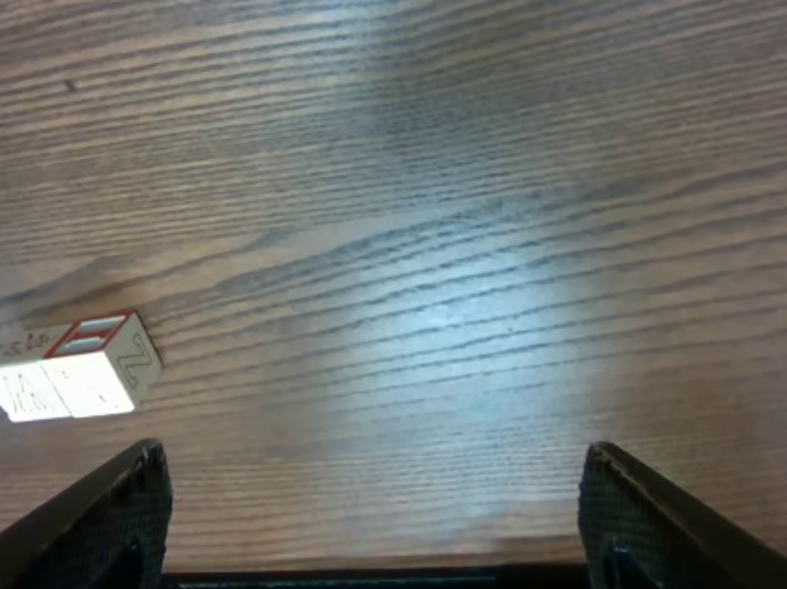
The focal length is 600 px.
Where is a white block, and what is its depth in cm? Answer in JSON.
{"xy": [78, 370], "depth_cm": 23.7}
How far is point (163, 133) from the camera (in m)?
0.22
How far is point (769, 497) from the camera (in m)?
0.26
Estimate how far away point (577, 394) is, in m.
0.25
